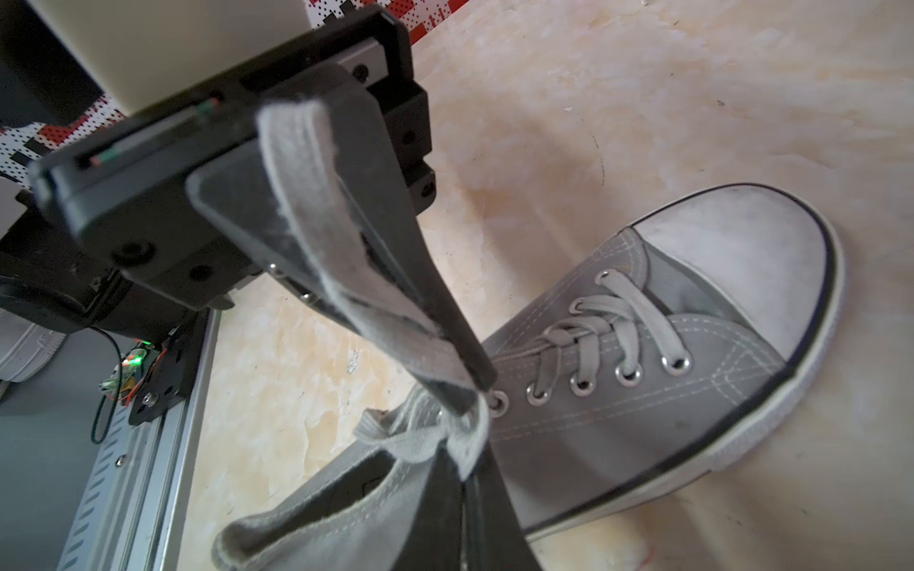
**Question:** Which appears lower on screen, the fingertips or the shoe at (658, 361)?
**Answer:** In the photo, the fingertips appear lower than the shoe at (658, 361).

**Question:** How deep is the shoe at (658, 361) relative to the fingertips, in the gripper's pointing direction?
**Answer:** The shoe at (658, 361) lies ahead of the gripper tips, along the gripper axis, by 2.7cm.

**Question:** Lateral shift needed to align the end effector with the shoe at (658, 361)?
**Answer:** The sideways correction needed to align the end effector with the shoe at (658, 361) is 6.9cm to the right.

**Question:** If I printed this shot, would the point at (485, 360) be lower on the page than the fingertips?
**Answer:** No.

